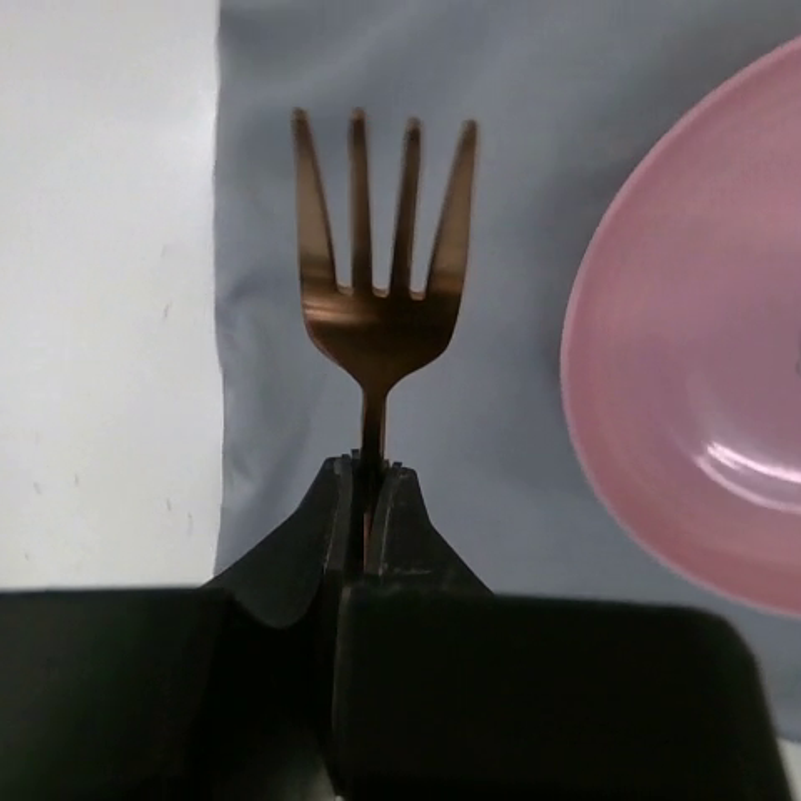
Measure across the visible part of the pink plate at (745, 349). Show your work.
True size ≈ 18.1 cm
Edges: (744, 70), (744, 599)
Apparent size = 599 - 70 = 529 px
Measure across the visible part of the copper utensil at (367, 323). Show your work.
True size ≈ 3.1 cm
Edges: (306, 323), (454, 323)
Apparent size = 454 - 306 = 148 px
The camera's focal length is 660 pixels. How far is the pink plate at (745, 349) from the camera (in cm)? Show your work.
Depth = focal length * true size / apparent size = 660 * 18.1 / 529 = 22.6 cm
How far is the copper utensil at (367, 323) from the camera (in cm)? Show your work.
Depth = focal length * true size / apparent size = 660 * 3.1 / 148 = 13.8 cm
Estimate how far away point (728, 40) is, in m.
0.197
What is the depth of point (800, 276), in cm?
21.6
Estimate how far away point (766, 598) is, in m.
0.241
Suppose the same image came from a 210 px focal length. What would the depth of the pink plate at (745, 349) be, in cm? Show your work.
Depth = focal length * true size / apparent size = 210 * 18.1 / 529 = 7.2 cm
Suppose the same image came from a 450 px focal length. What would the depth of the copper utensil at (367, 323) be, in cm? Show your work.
Depth = focal length * true size / apparent size = 450 * 3.1 / 148 = 9.4 cm
